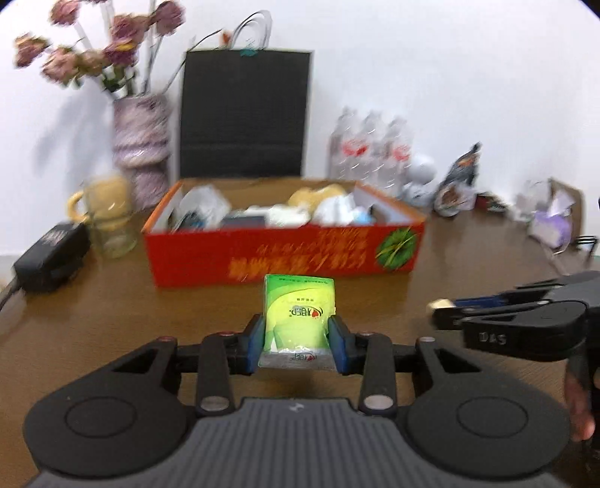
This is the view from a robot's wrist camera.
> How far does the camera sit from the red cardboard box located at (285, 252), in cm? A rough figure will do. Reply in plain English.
The camera sees the red cardboard box located at (285, 252) at a depth of 30 cm.
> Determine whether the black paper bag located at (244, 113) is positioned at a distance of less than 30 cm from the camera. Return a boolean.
False
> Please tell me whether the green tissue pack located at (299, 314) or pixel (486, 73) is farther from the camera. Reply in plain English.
From the camera's viewpoint, the farther of the green tissue pack located at (299, 314) and pixel (486, 73) is pixel (486, 73).
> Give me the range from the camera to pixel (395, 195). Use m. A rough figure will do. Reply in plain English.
The distance from the camera to pixel (395, 195) is 0.72 m.
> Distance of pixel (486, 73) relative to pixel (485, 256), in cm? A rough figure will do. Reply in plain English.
The 3D distance between pixel (485, 256) and pixel (486, 73) comes to 64 cm.
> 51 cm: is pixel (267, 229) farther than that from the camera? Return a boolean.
False
